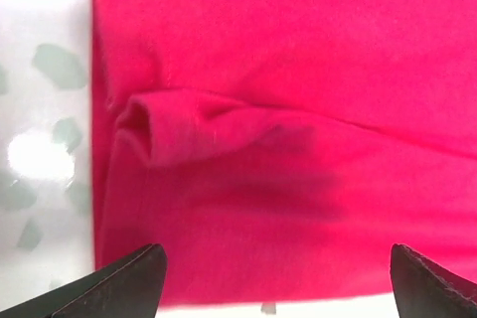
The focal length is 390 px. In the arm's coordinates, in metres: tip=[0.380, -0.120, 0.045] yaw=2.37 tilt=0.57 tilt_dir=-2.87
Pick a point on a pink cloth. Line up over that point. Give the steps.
Pink cloth: pixel (309, 108)
Where the gripper would land: (257, 217)
Offset right in the image: about 0.024 m
Offset up in the image: about 0.048 m
Image right, in the arm's axes = (cos(yaw), sin(yaw)) = (cos(2.37), sin(2.37)) = (-0.717, 0.697)
Image up, in the arm's axes = (-sin(yaw), cos(yaw)) = (-0.697, -0.717)
Move = offset right * image right + offset up * image up = 0.024 * (-0.717, 0.697) + 0.048 * (-0.697, -0.717) = (-0.051, -0.018) m
Goal = tip + move = (0.380, -0.120) + (-0.051, -0.018) = (0.329, -0.138) m
Distance to move = sqrt((-0.051)^2 + (-0.018)^2) = 0.054 m
Lined up to begin with (within 0.02 m)? 0.054 >= 0.02, so no
